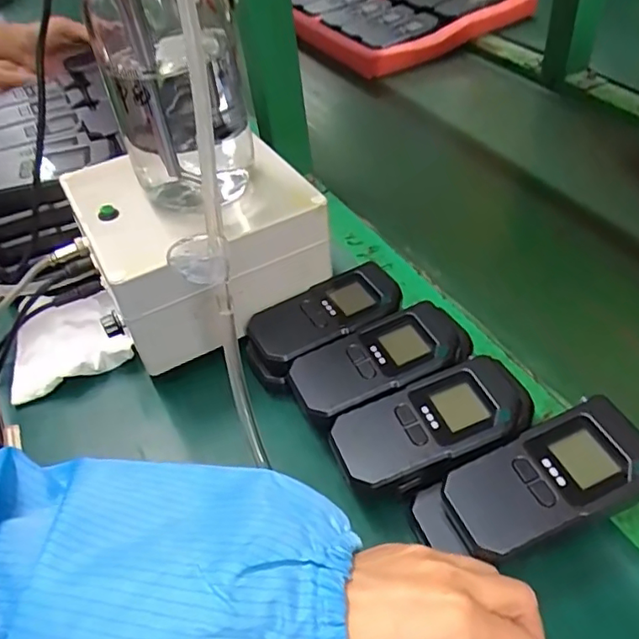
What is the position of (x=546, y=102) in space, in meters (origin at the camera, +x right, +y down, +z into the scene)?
(0.282, -0.269, 0.720)

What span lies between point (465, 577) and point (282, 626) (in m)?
0.09

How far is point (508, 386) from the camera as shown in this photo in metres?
0.37

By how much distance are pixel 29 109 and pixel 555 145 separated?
620 mm

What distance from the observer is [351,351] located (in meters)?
0.40

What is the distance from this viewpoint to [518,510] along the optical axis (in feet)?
1.00

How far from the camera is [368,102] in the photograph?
0.80 meters

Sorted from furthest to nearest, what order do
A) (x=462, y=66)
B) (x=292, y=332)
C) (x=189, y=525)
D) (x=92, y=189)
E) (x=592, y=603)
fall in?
(x=462, y=66) > (x=92, y=189) > (x=292, y=332) > (x=592, y=603) > (x=189, y=525)

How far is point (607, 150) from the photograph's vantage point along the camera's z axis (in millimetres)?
689

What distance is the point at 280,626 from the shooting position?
24.0 cm

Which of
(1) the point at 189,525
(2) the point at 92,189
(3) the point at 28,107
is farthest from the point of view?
(3) the point at 28,107

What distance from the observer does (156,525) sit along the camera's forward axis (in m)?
0.28

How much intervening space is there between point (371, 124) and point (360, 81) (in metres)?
0.11

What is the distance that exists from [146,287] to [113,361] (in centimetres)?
10.2

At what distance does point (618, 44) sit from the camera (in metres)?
0.71

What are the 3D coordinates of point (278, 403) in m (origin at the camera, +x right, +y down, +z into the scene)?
(-0.030, 0.061, 0.419)

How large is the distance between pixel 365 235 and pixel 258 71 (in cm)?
18.6

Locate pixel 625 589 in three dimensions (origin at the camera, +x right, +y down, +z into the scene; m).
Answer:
(0.165, 0.145, 0.311)

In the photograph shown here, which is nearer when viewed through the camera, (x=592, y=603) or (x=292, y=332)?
(x=592, y=603)

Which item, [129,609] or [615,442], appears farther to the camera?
[615,442]

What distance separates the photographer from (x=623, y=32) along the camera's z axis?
69.8cm

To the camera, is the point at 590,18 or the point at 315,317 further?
the point at 590,18

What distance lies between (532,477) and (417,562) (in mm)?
91
